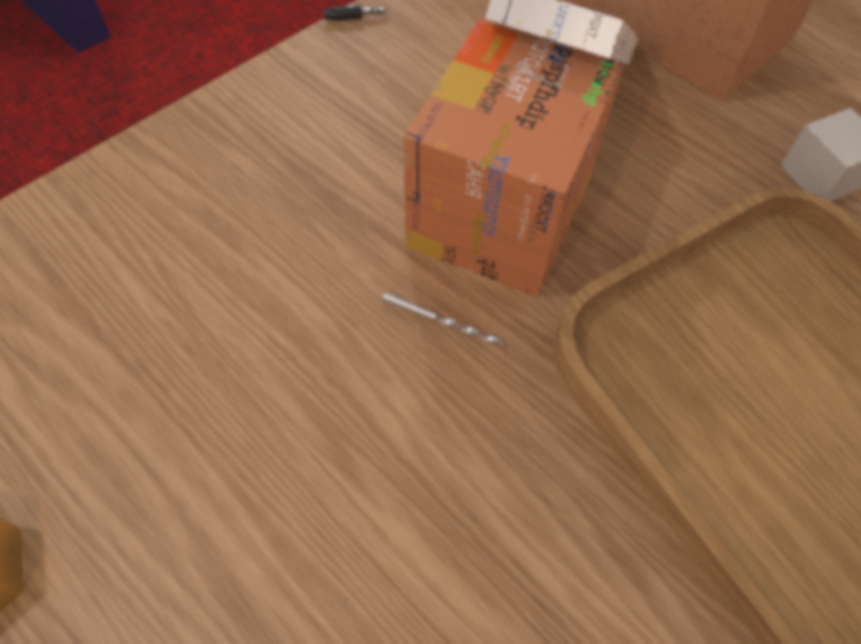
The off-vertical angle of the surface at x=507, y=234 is 0°.
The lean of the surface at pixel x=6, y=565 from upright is 0°.
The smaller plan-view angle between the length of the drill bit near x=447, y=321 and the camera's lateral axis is 25°.
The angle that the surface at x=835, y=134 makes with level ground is 0°.
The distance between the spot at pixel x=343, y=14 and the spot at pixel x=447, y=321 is 20.5 cm.
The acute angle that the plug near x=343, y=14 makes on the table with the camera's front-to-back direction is 79°.
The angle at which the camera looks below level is 60°.
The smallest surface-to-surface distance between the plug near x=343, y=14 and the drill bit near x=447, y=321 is 18.4 cm.
